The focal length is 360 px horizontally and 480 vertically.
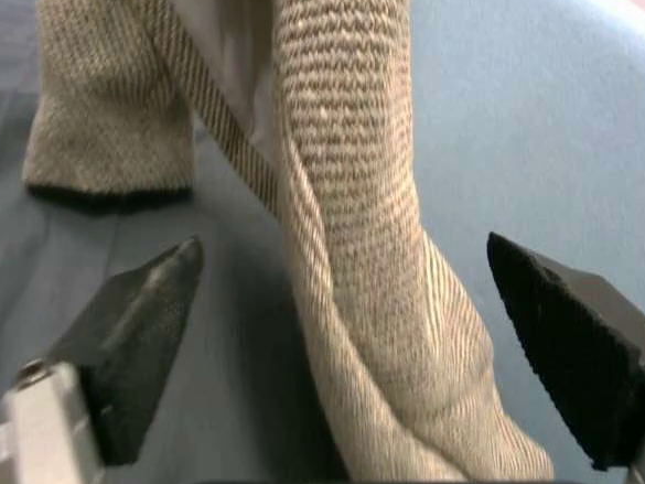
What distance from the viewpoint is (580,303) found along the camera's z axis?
82mm

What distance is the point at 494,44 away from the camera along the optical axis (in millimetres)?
455

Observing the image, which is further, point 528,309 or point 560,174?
point 560,174

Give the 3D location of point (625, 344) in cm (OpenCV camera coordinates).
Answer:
(6.0, 1.5, 7.1)

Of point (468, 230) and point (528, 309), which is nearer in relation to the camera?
point (528, 309)

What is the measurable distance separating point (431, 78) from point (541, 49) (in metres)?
0.130

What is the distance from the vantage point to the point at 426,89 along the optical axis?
506 millimetres

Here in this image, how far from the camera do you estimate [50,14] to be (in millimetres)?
218

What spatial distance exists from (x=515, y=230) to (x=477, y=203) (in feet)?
0.172

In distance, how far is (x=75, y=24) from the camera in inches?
8.63

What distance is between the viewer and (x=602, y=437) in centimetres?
7.4

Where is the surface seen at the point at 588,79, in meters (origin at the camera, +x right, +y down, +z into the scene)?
(0.300, -0.137, 0.410)

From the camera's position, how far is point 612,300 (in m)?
0.083

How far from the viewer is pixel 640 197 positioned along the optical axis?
39.2 cm

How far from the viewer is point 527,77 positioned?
1.444 ft

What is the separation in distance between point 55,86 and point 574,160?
19.94 inches

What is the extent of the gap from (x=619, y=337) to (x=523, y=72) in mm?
447

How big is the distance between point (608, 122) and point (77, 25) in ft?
1.653

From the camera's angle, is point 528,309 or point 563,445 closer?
point 528,309

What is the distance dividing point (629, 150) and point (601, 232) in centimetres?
7.0

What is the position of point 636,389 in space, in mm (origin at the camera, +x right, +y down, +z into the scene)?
(60, 21, 69)
